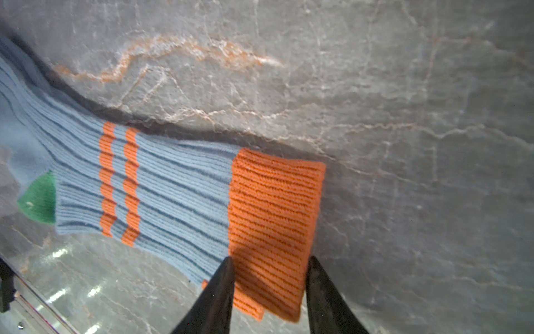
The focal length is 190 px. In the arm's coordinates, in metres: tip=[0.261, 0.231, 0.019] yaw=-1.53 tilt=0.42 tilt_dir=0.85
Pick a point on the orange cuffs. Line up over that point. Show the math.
Orange cuffs: at (274, 202)
Spot straight below the gripper: (269, 269)
Offset right in the image ≈ 0.003 m
Offset up in the image ≈ 0.036 m
Image right, in the arm's axes = (cos(yaw), sin(yaw)) = (cos(-1.53), sin(-1.53)) = (0.041, -0.999)
Image up, in the arm's axes = (-sin(yaw), cos(yaw)) = (0.999, 0.041)
Move = offset right × image right + offset up × image up = 0.003 × (0.041, -0.999) + 0.036 × (0.999, 0.041) = (0.036, -0.002) m
Goal = tip + move = (0.261, 0.231) + (0.036, -0.002) = (0.297, 0.229) m
Distance to move = √(0.036² + (-0.002)²) = 0.036 m
Lined up before moving (within 0.02 m)? 0.036 ≥ 0.02, so no
